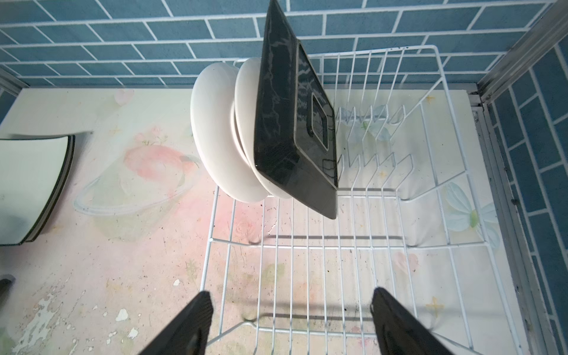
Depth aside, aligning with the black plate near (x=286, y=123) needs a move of 0 cm left and 5 cm up.
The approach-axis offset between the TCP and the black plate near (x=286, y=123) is 14 cm.
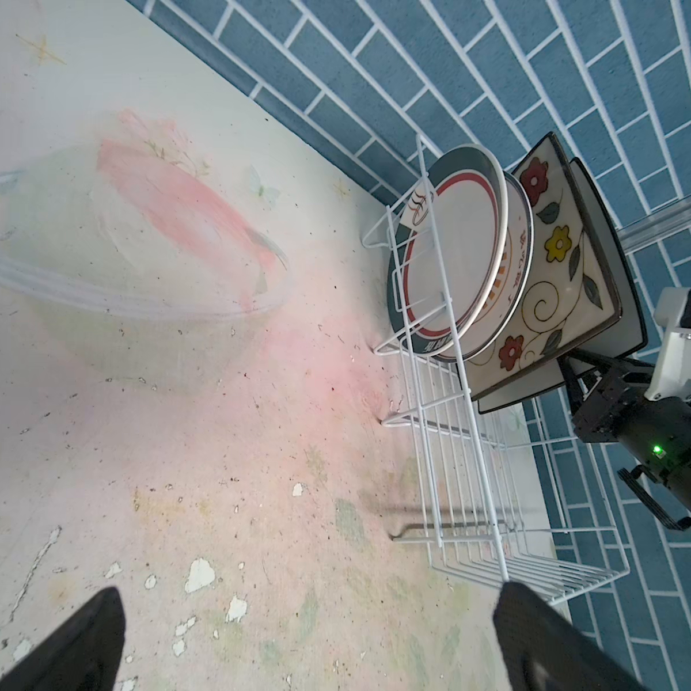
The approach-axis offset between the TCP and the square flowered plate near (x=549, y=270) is 32 cm.
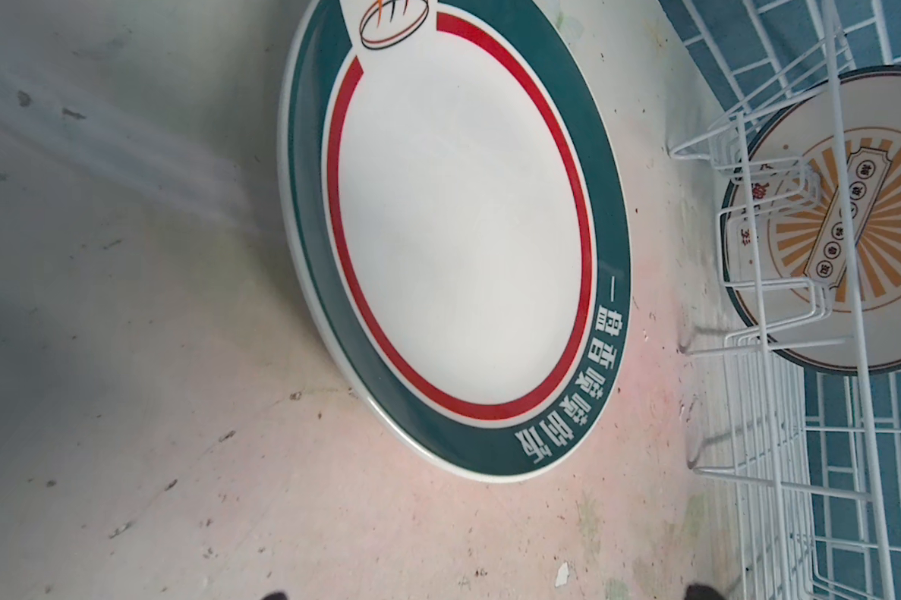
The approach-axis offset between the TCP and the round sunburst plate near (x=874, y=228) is 27 cm.
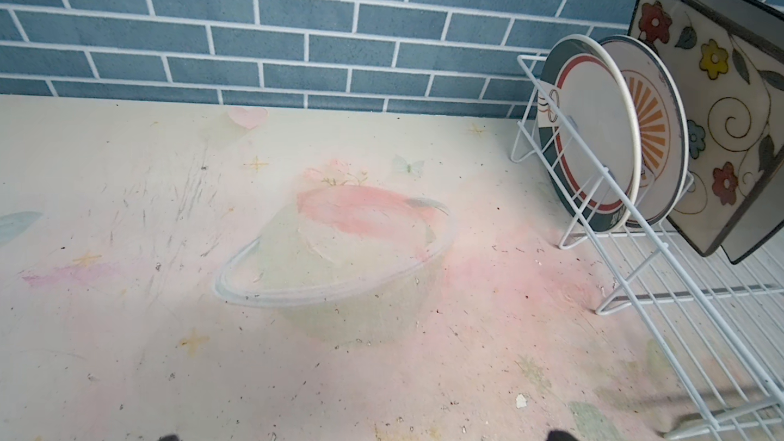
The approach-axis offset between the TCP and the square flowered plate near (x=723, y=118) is 28 cm.
